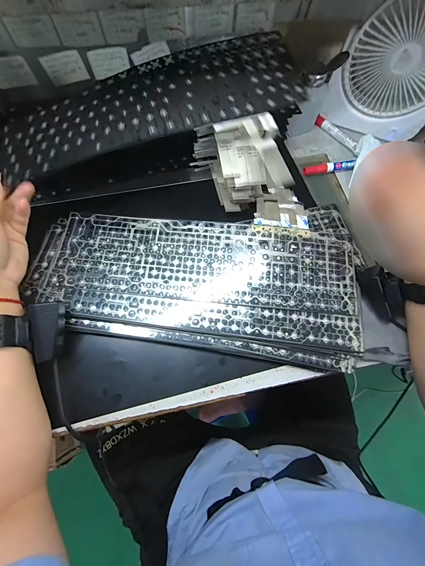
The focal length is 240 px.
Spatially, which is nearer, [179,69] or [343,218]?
[179,69]

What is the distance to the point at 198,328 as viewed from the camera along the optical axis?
319 mm

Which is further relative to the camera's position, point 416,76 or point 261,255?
point 416,76

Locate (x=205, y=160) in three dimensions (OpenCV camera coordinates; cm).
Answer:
(-1.2, -22.0, 43.2)

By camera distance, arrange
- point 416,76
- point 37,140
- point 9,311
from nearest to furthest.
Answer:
1. point 9,311
2. point 37,140
3. point 416,76

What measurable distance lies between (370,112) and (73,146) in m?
0.530

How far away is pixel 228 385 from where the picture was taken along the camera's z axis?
0.319 m

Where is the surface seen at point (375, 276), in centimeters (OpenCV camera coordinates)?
(21.7, -0.9, 31.9)

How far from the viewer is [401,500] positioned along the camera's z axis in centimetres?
103.3

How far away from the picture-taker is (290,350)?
32.1 centimetres

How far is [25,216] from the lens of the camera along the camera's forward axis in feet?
1.017

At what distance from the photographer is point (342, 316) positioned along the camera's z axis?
1.078 ft

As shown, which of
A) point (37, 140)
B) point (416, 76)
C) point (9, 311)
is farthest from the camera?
point (416, 76)

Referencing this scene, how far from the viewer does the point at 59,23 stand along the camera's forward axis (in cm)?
33.6

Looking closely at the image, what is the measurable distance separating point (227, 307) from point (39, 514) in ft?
0.965

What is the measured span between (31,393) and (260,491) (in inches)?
12.57

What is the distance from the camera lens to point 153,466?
477 mm

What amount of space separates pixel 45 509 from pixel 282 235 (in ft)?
1.399

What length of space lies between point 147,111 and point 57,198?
0.224m

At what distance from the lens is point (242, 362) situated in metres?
0.326

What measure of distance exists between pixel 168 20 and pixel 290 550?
27.25 inches

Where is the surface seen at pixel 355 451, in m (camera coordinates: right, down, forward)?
(0.322, 0.378, 0.540)

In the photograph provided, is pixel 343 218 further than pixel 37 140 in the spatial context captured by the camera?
Yes
